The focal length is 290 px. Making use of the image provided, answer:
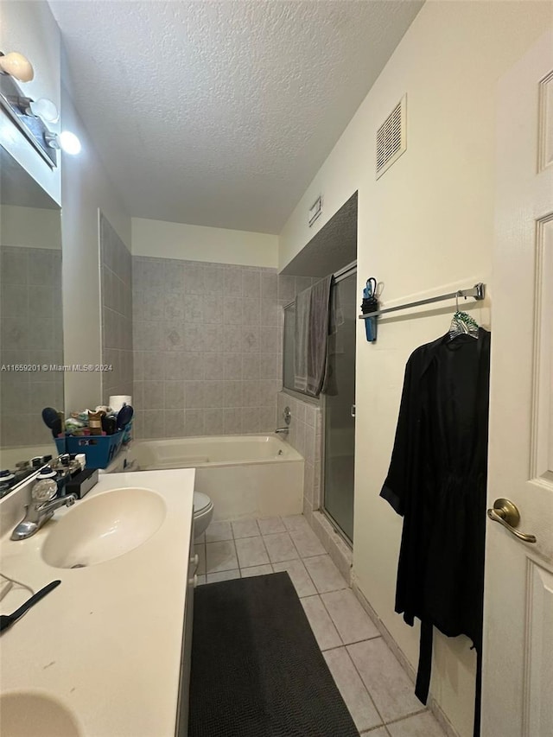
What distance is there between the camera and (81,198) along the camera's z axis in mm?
1623

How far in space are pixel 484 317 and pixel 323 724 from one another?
1500 millimetres

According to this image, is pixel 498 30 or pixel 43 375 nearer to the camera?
pixel 498 30

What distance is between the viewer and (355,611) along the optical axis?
1.51m

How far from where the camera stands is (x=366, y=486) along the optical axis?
149 cm

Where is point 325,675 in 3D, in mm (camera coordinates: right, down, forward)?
(201, 1260, 1209)

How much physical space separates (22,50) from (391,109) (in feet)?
4.47

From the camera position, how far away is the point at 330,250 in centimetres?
245

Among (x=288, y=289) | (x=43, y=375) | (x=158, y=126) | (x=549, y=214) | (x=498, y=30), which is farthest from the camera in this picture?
(x=288, y=289)

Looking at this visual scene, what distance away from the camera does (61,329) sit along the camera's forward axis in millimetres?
1332

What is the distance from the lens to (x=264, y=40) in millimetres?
1208

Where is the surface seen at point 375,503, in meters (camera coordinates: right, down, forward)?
(0.48, 0.65, 1.41)

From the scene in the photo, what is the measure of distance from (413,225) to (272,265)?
217 centimetres

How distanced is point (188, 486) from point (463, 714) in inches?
46.5

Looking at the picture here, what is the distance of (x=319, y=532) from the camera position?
7.06 ft

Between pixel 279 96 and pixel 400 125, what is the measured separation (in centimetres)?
67

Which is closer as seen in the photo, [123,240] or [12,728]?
[12,728]

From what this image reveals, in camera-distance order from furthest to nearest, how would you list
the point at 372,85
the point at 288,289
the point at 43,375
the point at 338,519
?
the point at 288,289 > the point at 338,519 > the point at 372,85 > the point at 43,375

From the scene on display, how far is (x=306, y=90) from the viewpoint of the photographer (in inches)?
56.4

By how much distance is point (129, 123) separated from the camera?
65.2 inches

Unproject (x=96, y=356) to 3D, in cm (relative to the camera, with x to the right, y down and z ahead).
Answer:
(-113, -8, 185)

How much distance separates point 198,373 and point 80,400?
145cm
